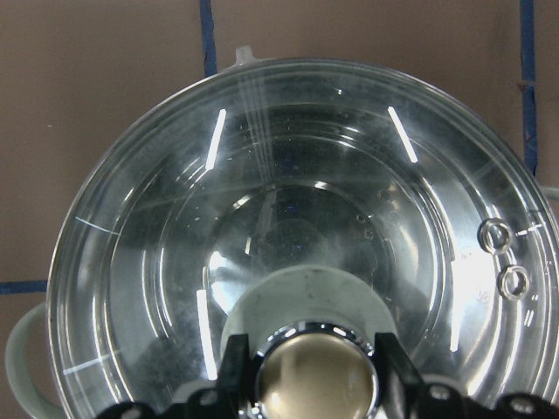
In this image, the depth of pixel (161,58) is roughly 32 cm.
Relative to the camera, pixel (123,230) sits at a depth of 20 cm.
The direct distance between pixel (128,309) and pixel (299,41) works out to 23 cm.
